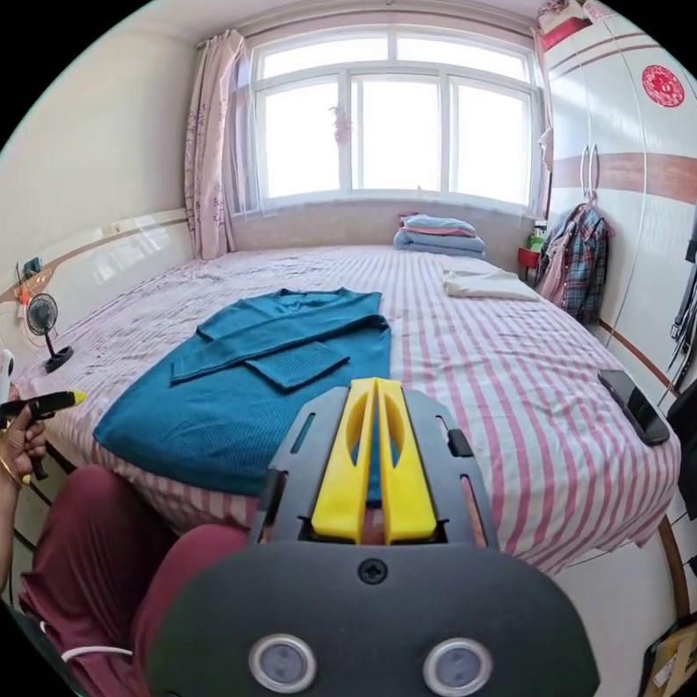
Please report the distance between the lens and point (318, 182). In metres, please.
2.867 metres
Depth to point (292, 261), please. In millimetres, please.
1974 millimetres
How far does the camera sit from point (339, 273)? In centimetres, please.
148.1 centimetres
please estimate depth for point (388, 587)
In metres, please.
0.036 metres
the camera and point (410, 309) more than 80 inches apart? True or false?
False
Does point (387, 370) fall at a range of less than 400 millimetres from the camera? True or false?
False
